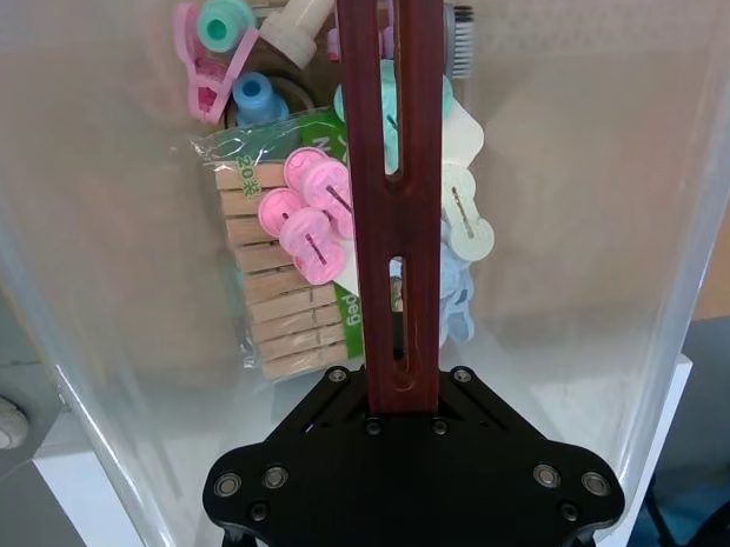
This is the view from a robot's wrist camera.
(1) Is the spot at pixel 714,454 set back farther from the camera than the spot at pixel 678,189? Reply YES or NO.
Solution: YES
(2) What's the camera depth reading for the spot at pixel 623,19 (centimetres)? No need to be exact. Write numbers in words.
Solution: twenty-five centimetres
(3) Camera-to-spot at pixel 451,235 range (centimetres)? No need to be exact. Write numbers in words.
Solution: twenty-five centimetres
(4) i need the depth for the spot at pixel 571,153
Give it in centimetres. No need to be exact. Write numbers in words.
Solution: twenty-nine centimetres
(5) Taking depth into account, what's the distance between the spot at pixel 714,454 and the spot at pixel 578,117 (centimetres)? No need to be exact. Write numbers in words.
Solution: one hundred fifty-four centimetres
